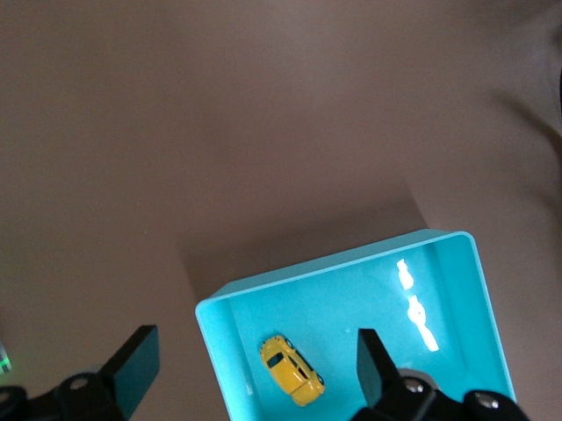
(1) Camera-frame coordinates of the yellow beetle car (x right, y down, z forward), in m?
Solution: (0.010, 0.212, 0.456)
